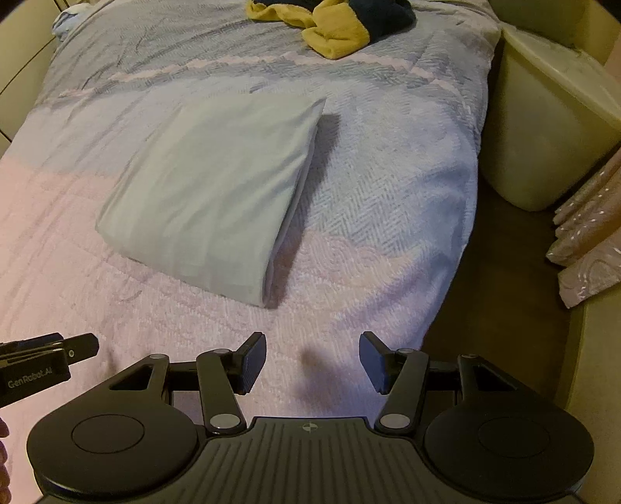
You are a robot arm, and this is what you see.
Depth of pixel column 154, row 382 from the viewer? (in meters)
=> About 0.069 m.
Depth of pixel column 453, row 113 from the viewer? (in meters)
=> About 0.281 m.
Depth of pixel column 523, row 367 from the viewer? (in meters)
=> About 0.633 m.
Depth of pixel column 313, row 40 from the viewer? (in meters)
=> About 0.350 m.
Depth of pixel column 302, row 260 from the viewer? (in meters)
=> About 0.243 m.
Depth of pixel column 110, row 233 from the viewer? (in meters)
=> About 0.270 m.
